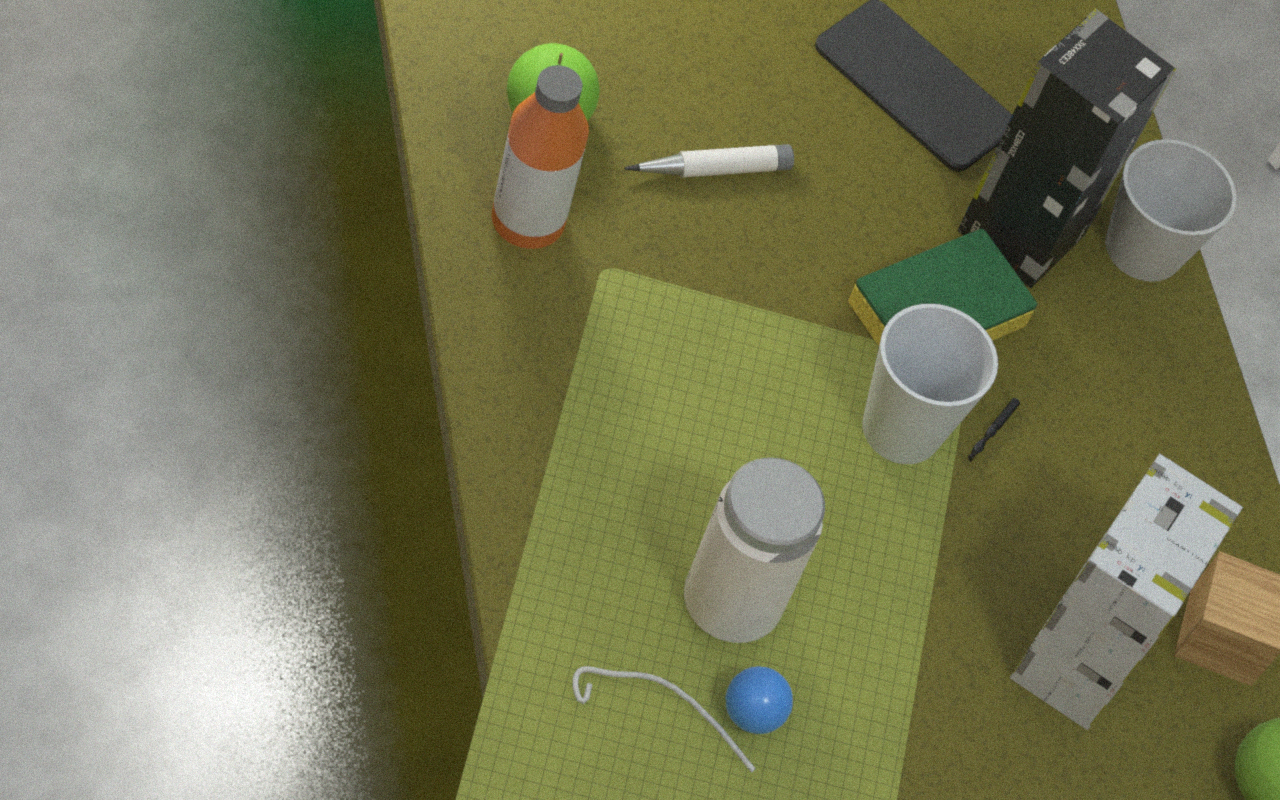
pixel <224, 126> camera depth (m) ... 2.64
the cup @ <932, 370> camera depth (m) ... 1.79
pixel <501, 408> camera depth (m) ... 1.76
the sponge @ <948, 282> camera depth (m) ... 1.84
the phone @ <915, 84> camera depth (m) ... 1.96
pixel <310, 204> camera depth (m) ... 2.61
pixel <1026, 147>–the cup @ <932, 370> distance (m) ... 0.17
